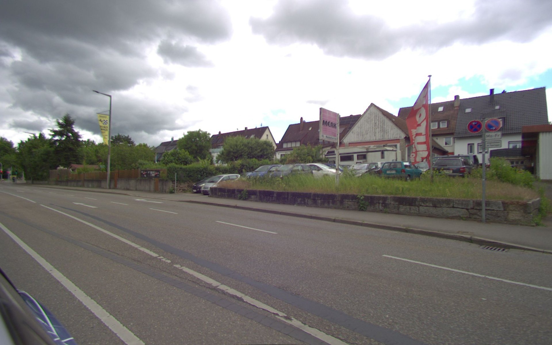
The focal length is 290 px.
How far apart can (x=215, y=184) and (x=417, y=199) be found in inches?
539

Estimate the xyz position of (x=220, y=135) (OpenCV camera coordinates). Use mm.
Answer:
(-13923, -9584, 78290)

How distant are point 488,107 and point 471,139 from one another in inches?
221

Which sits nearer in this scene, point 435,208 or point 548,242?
point 548,242

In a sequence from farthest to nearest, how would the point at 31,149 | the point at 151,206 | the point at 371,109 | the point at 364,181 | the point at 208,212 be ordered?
the point at 31,149 > the point at 371,109 > the point at 151,206 > the point at 364,181 > the point at 208,212

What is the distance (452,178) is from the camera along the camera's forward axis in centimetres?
1311

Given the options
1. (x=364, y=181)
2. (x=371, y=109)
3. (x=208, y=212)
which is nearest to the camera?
(x=208, y=212)

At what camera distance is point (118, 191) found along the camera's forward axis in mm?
30158

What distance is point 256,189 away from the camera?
16799 millimetres

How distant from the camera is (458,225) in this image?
834 cm

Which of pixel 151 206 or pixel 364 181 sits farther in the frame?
pixel 151 206

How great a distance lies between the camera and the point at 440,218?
9.72m

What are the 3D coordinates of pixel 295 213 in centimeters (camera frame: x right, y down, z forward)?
(92, 159, 1127)

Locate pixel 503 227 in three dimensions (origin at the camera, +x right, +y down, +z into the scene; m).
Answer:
(6.44, 1.52, 7.98)

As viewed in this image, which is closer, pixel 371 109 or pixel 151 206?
pixel 151 206

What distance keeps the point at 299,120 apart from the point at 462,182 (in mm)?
48118

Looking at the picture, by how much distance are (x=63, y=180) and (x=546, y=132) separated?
207ft

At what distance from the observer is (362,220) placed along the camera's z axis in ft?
30.1

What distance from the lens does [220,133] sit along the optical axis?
78423 mm

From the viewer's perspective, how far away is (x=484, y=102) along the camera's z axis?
41267 mm

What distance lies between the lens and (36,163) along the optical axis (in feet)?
186

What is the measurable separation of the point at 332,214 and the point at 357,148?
18.2 metres

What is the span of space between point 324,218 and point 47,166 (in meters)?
65.2
